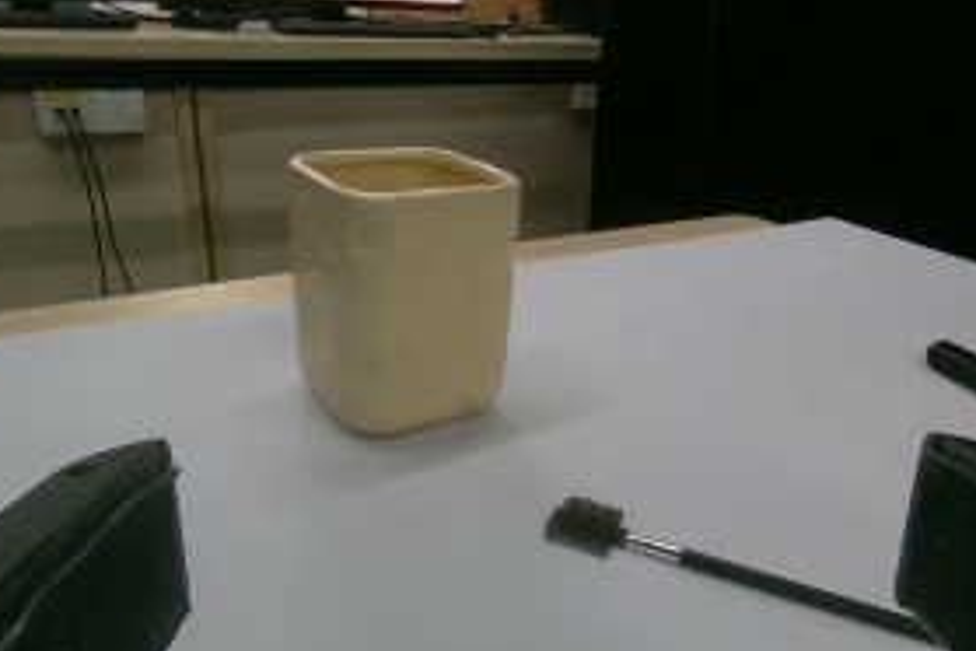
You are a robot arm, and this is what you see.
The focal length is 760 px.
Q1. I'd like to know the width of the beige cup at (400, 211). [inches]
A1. 3.7 inches.

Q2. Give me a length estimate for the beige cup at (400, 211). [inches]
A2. 5.3 inches.

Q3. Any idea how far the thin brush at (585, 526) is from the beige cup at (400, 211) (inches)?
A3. 5.4 inches.

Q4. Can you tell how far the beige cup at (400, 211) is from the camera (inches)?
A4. 11.2 inches.

